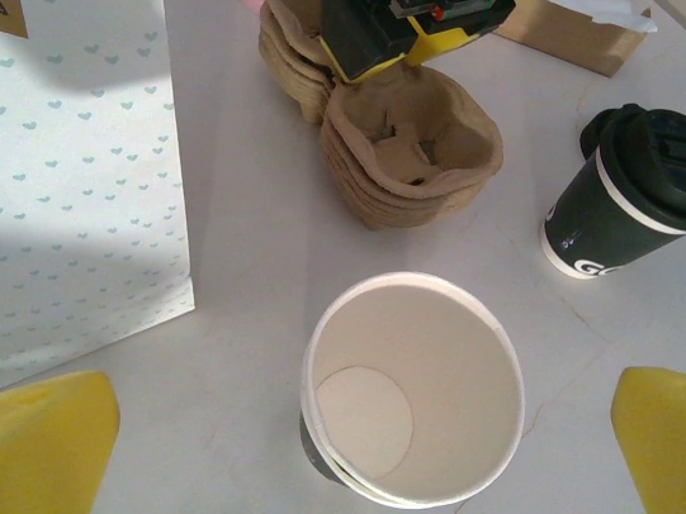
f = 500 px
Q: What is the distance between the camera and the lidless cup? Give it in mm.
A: 281 mm
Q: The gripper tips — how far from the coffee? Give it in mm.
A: 267 mm
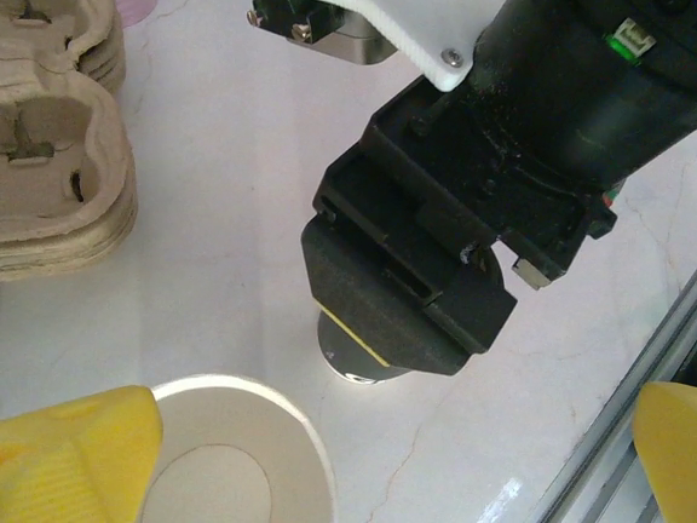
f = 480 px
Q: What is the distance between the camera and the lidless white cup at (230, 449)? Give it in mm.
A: 246 mm
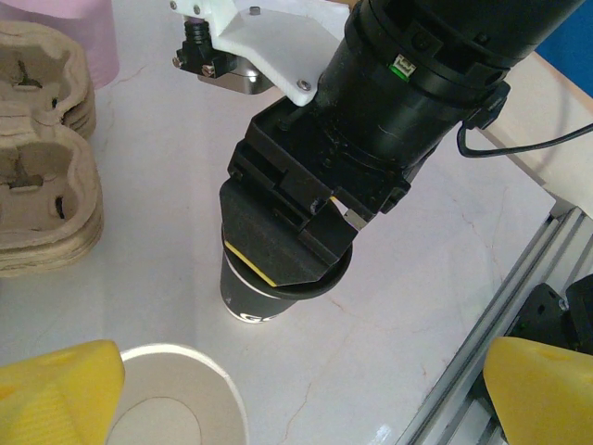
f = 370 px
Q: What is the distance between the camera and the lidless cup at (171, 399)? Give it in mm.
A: 257 mm
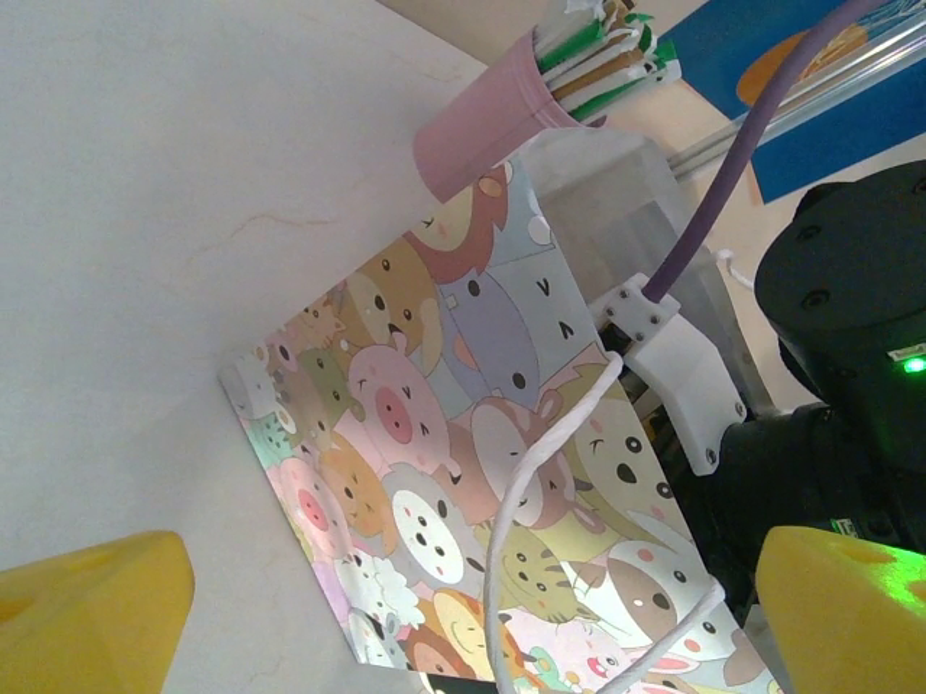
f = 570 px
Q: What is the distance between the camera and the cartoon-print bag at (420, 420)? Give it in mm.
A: 239 mm
